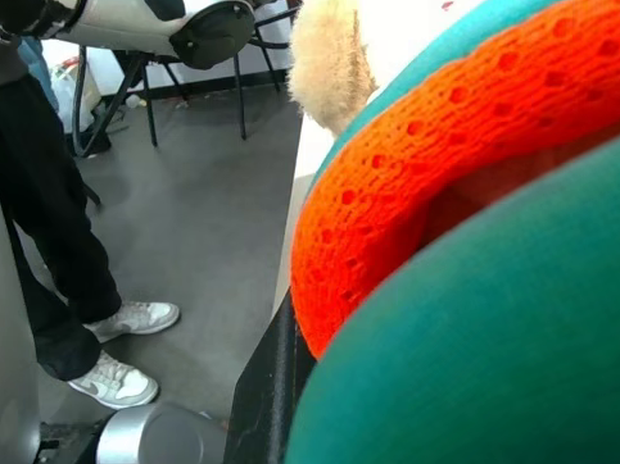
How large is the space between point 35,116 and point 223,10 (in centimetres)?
74.3

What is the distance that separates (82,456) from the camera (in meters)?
0.353

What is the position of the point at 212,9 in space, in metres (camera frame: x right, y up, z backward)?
(-0.066, 0.151, -0.339)

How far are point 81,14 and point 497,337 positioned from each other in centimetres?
31.6

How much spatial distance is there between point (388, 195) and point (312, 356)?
2.4cm

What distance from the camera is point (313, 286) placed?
63 mm

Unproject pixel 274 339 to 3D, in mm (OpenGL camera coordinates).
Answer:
(-5, -16, -75)

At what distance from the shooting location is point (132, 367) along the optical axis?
1.093 metres

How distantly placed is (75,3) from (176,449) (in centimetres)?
30.0

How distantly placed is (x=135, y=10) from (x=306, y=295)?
1.005 feet

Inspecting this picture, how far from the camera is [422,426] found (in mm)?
53

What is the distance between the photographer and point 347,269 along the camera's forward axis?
2.41 inches

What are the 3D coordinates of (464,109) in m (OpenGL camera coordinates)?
(0.017, 0.013, -0.054)

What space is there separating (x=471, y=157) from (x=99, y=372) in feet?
3.811

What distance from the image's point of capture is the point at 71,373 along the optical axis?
1.067 m

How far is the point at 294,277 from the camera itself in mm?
65

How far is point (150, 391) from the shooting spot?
104.8cm

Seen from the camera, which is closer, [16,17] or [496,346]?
[496,346]

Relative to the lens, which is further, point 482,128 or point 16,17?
point 16,17

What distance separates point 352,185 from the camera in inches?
2.26

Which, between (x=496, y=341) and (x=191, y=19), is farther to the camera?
(x=191, y=19)
